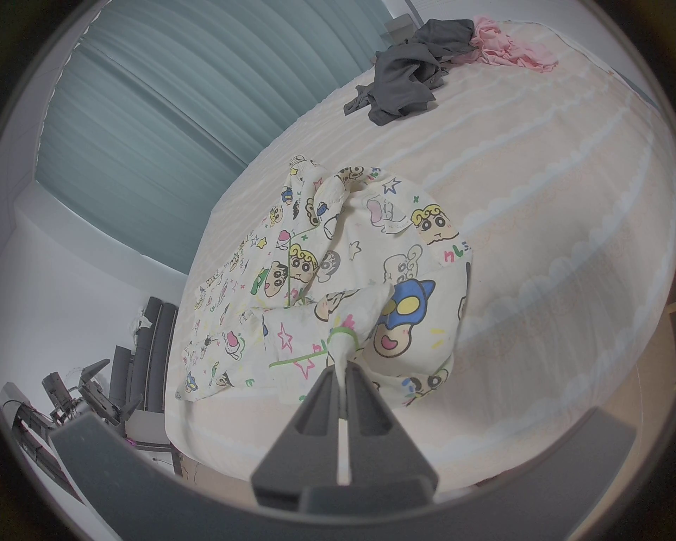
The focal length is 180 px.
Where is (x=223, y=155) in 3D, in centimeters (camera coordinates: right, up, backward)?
(-92.4, 93.4, -117.4)

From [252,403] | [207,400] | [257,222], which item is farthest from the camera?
[257,222]

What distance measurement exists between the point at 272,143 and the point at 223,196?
529mm

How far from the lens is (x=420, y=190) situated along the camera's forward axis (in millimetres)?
161

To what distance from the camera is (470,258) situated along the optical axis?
0.125 metres

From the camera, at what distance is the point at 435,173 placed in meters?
0.180

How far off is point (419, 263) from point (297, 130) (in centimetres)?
91.0

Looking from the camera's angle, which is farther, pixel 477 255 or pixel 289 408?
pixel 289 408

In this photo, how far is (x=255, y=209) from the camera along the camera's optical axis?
1.601 ft

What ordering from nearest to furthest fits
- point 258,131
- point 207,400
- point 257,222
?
point 207,400, point 257,222, point 258,131

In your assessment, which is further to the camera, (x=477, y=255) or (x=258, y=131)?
(x=258, y=131)

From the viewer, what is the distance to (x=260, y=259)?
32.2cm

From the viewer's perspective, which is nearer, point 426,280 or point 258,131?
point 426,280

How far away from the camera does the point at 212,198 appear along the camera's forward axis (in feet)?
4.668

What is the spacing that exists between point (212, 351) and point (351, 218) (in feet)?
1.031

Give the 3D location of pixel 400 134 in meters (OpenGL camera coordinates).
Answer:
(0.105, 0.224, -0.249)

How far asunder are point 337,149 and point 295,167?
3.96 inches

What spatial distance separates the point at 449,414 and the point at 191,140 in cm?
187.5

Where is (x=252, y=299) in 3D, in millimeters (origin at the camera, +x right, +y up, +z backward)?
(-137, -47, -277)

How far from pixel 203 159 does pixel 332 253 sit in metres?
1.683

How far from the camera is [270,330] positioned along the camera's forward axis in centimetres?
17.0

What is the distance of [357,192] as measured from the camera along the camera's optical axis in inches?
8.89

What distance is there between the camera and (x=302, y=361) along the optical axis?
0.133 m
